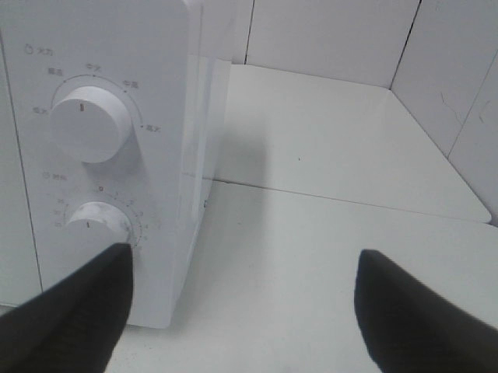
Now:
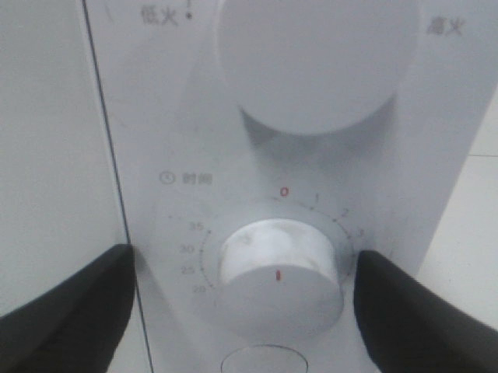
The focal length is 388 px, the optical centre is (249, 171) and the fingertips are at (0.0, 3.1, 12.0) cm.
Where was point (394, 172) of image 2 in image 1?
[150, 185]
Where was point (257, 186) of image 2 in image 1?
[88, 184]
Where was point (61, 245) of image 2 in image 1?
out of view
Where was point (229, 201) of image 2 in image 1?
[75, 190]
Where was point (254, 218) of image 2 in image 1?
[88, 200]
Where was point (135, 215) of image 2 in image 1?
[31, 191]
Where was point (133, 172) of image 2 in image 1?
[30, 171]
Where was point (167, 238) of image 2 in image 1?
[47, 205]
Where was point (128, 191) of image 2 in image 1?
[28, 179]
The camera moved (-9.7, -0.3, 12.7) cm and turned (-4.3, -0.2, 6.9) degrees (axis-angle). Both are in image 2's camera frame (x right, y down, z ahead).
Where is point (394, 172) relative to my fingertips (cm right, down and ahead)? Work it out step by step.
Match in image 1: (150, 185)
Lens distortion: small
Without the rotation = (150, 185) rotated by (4.3, 0.2, -6.9) degrees = (152, 168)
Shift in x = 152 − 394 = -242 px
Pixels from centre = 152 − 249 = -97 px
Depth = (focal length × move right − pixels from centre × move ahead) / shift = (388 × (-9.7) − (-97) × 12.7) / (-242) = (-3763.6 − (-1231.9)) / (-242) = -2531.7 / (-242) = 10.5 cm
Right of the camera = (x − centre x) × depth / focal length = (394 − 249) × 10.5 / 388 = 3.9 cm
Down from the camera = (y − centre y) × depth / focal length = (172 − 171) × 10.5 / 388 = 0.0 cm
Offset = (right, down, depth) − fingertips = (3.9, 0.0, 10.5) − (0.0, 3.1, 12.0) = (3.9, -3.1, -1.5) cm
Between the fingers? no
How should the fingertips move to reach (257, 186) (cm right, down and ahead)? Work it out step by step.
Match in image 1: (88, 184)
Lens distortion: small
Without the rotation = (88, 184) rotated by (4.3, 0.2, -6.9) degrees = (91, 174)
Shift in x = 91 − 257 = -166 px
Pixels from centre = 91 − 249 = -158 px
Depth = (focal length × move right − pixels from centre × move ahead) / shift = (388 × (-9.7) − (-158) × 12.7) / (-166) = (-3763.6 − (-2006.6)) / (-166) = -1757 / (-166) = 10.6 cm
Right of the camera = (x − centre x) × depth / focal length = (257 − 249) × 10.6 / 388 = 0.2 cm
Down from the camera = (y − centre y) × depth / focal length = (186 − 171) × 10.6 / 388 = 0.4 cm
Offset = (right, down, depth) − fingertips = (0.2, 0.4, 10.6) − (0.0, 3.1, 12.0) = (0.2, -2.7, -1.4) cm
Between the fingers? no
